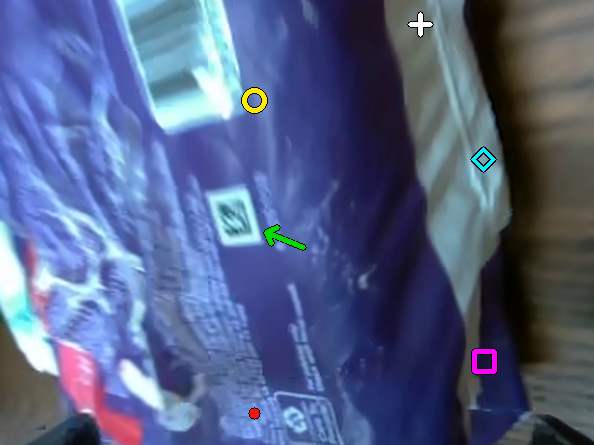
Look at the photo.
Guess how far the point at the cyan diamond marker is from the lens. around 9.1cm
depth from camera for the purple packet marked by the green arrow around 7.8cm
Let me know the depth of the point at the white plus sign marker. around 8.2cm
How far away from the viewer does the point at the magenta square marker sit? around 10.7cm
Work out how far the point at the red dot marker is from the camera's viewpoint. around 9.3cm
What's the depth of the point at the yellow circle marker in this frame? around 7.3cm
